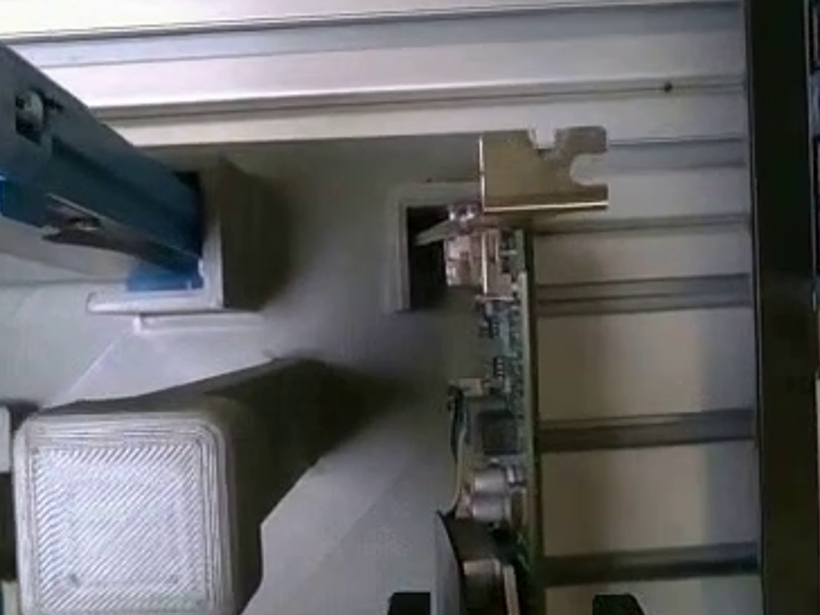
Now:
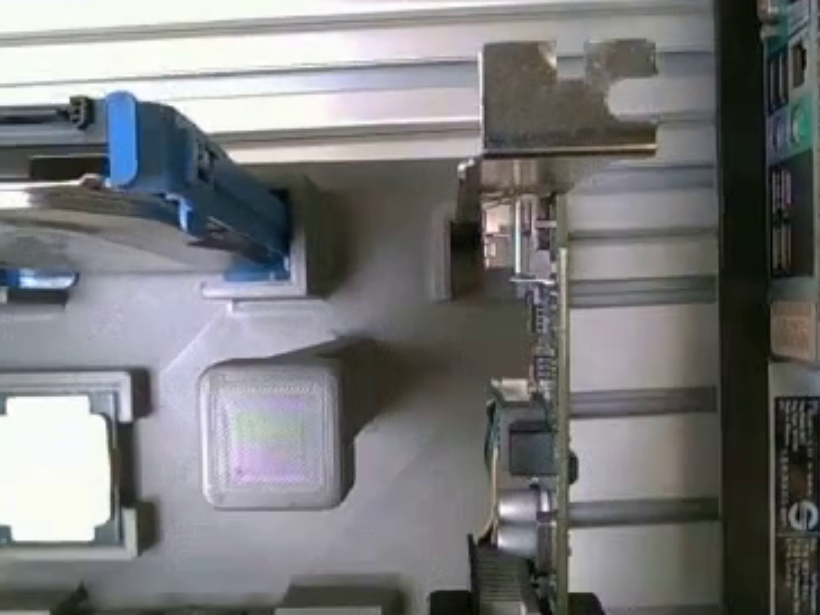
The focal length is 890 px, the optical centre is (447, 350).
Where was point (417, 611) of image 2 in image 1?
out of view
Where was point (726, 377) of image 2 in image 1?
[763, 397]
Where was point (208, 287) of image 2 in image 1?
[98, 298]
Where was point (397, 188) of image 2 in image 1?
[348, 171]
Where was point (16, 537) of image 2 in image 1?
out of view
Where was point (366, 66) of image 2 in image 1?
[306, 20]
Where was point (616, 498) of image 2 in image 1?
[625, 552]
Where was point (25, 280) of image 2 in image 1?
out of view
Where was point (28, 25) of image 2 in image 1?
out of view
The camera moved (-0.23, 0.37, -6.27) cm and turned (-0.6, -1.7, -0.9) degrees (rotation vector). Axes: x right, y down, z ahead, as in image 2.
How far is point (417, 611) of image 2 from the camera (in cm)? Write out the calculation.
In image 1: out of view, so can't triangulate
Depth by eye ≈ 31.6 cm
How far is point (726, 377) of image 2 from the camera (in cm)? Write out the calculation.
In image 1: (763, 397)
Lens distortion: small
Corrected for the turn = (763, 397) rotated by (0.6, 1.7, 0.9) degrees = (792, 393)
Disparity in x = 792 - 726 = 66 px
Pixels from centre = 792 - 447 = 345 px
Depth = (focal length · move right - pixels from centre · move ahead) / disparity = (890 · (-0.23) - 345 · (-6.27)) / 66 = (-204.7 - (-2163.15)) / 66 = 1958.45 / 66 = 29.7 cm
